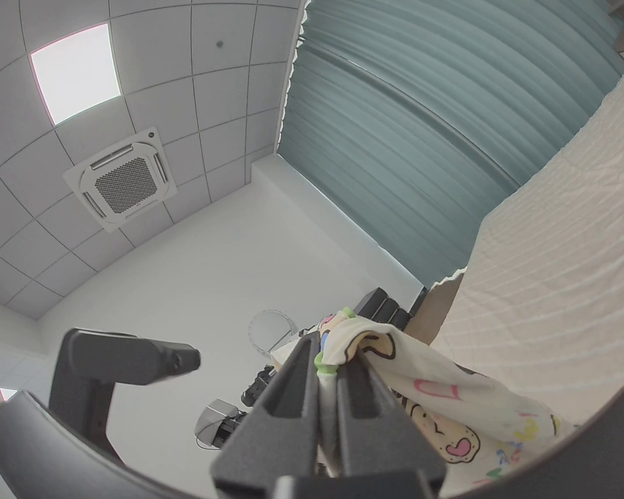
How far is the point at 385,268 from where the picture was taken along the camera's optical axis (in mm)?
2668

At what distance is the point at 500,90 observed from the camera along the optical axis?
93.9 cm

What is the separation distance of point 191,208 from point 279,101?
72.73 inches

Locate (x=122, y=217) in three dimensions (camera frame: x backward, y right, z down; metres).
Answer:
(-1.930, -2.076, -0.282)

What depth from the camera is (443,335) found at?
34.83 inches

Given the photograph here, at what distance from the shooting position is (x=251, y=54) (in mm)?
1584

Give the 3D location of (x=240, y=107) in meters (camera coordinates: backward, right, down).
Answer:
(-2.052, -0.821, -1.548)

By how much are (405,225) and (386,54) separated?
173.1 cm

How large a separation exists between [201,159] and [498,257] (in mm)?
2834

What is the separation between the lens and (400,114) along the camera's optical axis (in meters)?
1.590

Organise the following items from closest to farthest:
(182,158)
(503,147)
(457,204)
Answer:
(503,147) < (457,204) < (182,158)

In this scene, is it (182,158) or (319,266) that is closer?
(182,158)

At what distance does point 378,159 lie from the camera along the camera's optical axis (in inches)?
80.56

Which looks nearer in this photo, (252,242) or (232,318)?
(232,318)

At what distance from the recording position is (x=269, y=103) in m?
2.297

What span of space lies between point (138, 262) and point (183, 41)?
2499 mm

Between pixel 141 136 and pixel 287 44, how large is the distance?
176.4cm

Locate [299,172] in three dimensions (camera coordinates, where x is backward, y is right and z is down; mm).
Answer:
(-3065, -194, -1119)

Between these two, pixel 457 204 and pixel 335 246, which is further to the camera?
pixel 335 246

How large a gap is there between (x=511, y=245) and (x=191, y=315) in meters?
2.867

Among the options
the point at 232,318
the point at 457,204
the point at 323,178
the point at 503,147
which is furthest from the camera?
the point at 323,178

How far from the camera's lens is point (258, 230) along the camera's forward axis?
2.938 metres

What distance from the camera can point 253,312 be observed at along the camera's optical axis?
8.103 ft
